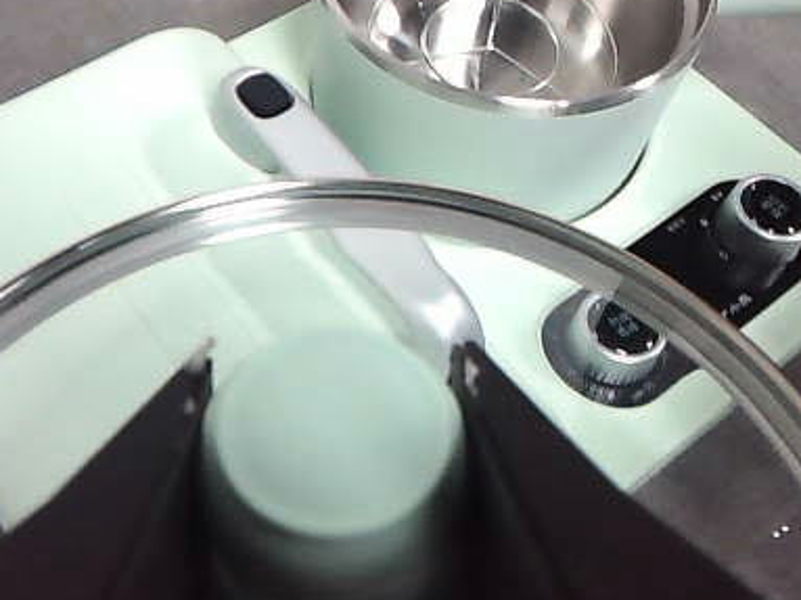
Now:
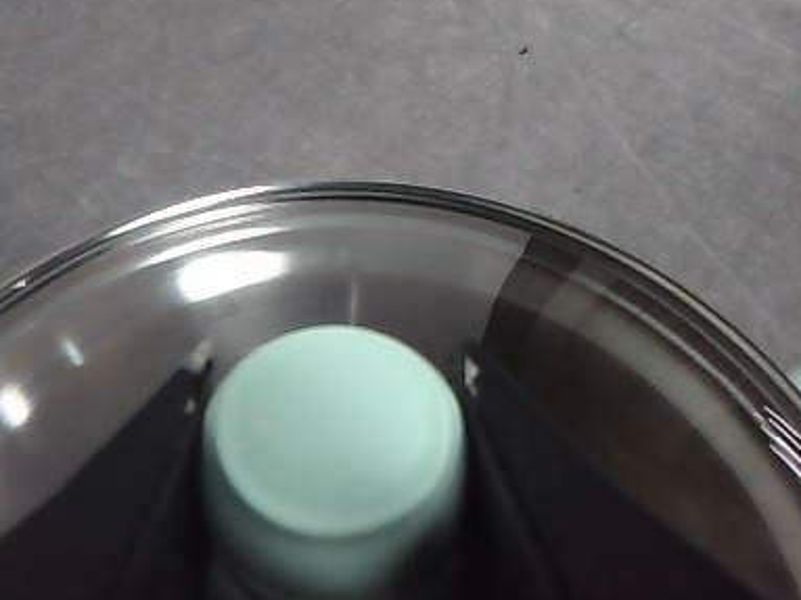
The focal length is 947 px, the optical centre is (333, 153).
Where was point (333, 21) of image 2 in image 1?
out of view
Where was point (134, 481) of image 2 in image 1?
on the gripper
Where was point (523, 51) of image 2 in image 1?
out of view
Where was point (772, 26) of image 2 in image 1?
out of view
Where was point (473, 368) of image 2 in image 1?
on the gripper
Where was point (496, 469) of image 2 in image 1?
on the gripper
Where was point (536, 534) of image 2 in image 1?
on the gripper
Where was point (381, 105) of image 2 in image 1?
out of view
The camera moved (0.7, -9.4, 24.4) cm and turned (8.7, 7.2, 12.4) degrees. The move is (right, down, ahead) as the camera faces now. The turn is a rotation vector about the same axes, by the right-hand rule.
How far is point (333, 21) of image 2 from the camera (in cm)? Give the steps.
Same point in image 1: out of view, so can't triangulate
Estimated depth ≈ 46.8 cm
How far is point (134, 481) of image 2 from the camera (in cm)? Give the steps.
Same point in image 1: it moves with the camera, so can't triangulate
Estimated depth ≈ 8.8 cm
